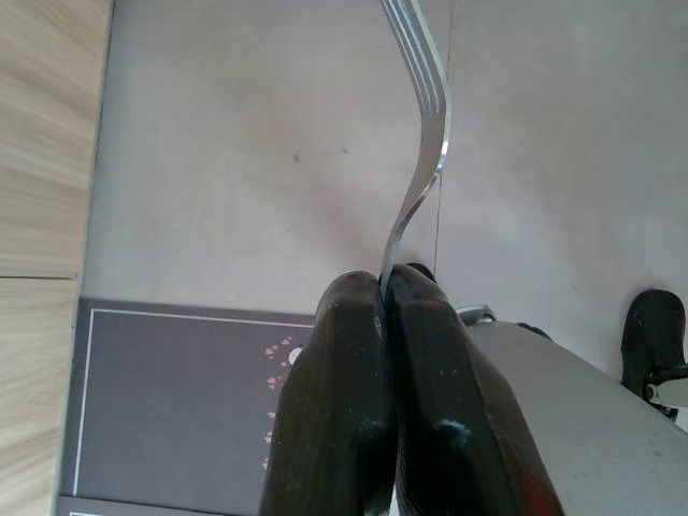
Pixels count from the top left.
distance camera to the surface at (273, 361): 64.0 centimeters
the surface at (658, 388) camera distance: 54.9 centimeters
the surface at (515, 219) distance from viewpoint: 61.2 centimeters
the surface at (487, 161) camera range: 61.7 centimeters
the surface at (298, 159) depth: 65.7 centimeters
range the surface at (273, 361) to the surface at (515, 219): 40.4 centimeters
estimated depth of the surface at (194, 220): 68.1 centimeters
